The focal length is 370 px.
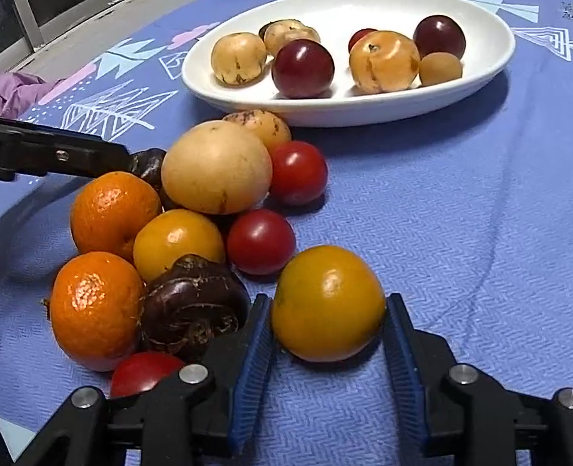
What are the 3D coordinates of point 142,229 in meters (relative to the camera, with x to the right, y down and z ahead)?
(-0.060, -0.001, 0.146)

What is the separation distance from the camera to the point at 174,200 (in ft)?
0.479

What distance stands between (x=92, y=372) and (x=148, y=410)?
0.091 meters

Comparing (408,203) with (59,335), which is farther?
(408,203)

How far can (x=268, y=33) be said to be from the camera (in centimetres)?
25.8

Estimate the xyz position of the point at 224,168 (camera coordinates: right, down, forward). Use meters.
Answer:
(-0.023, -0.024, 0.134)

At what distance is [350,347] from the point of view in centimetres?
10.7

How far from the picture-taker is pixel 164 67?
36.9cm

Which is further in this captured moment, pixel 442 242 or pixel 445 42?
pixel 445 42

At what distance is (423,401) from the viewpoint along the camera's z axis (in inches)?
2.80

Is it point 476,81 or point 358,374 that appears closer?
point 358,374

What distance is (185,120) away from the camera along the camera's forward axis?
10.41 inches

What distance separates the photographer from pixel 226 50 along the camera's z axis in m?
0.247

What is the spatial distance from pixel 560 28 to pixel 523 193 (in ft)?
1.018

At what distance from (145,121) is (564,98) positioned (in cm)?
32.8

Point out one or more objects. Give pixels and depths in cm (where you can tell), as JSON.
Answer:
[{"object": "white plate", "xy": [494, 54]}, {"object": "yellow-orange fruit", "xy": [328, 302], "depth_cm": 10.4}, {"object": "blue tabletop", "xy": [542, 239], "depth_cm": 13.4}]

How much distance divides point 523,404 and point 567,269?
0.087 metres

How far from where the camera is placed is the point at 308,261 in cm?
11.4
